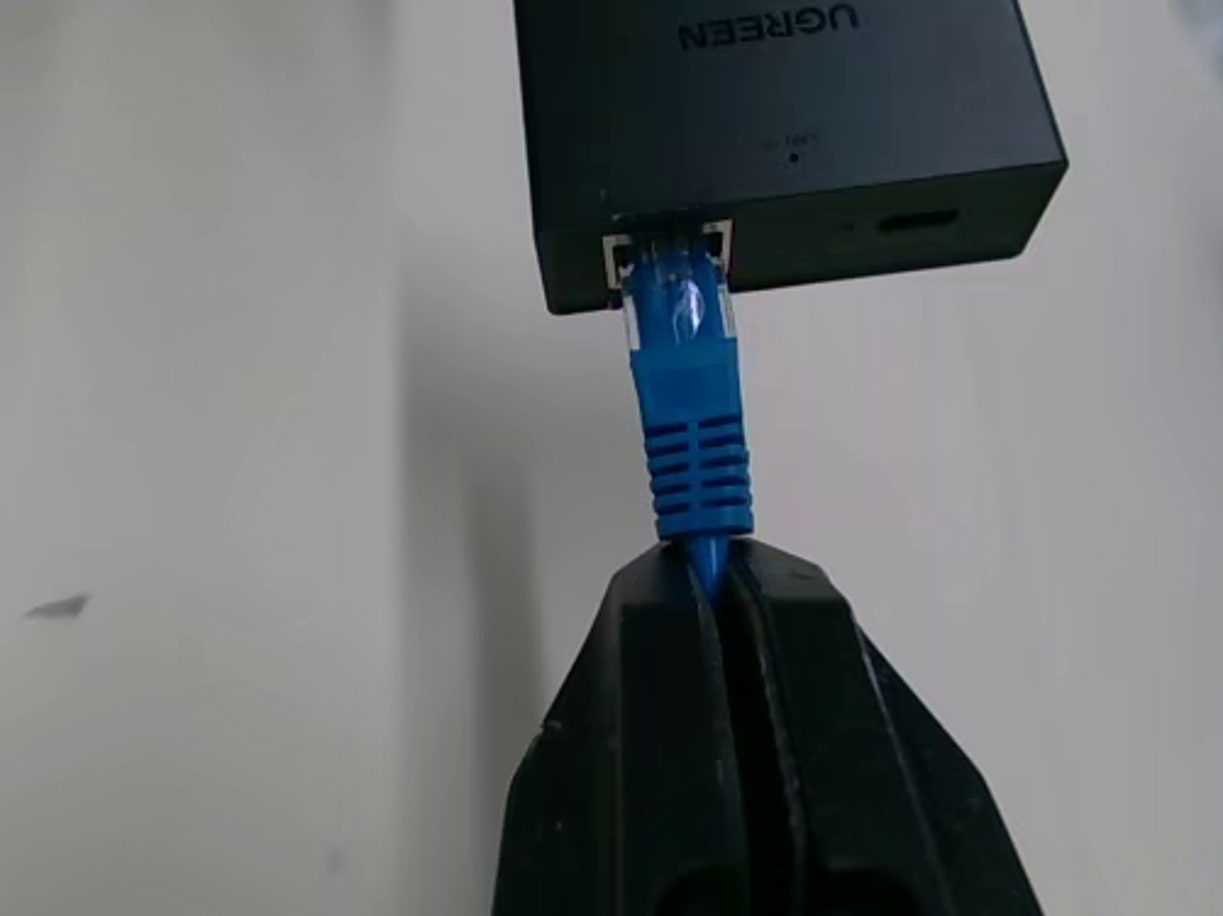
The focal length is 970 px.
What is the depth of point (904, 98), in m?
0.103
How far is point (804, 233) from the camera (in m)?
0.107
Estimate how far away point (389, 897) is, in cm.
13.9
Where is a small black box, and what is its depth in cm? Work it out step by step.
Pixel: (801, 72)
Edges: (525, 115), (1031, 51)
Span in the image = sqrt((1031 - 525)**2 + (115 - 51)**2) = 510 px
True span ~ 5.6 cm
Distance from the camera = focal length * true span / span in the image = 970 * 5.6 / 510 = 10.7 cm
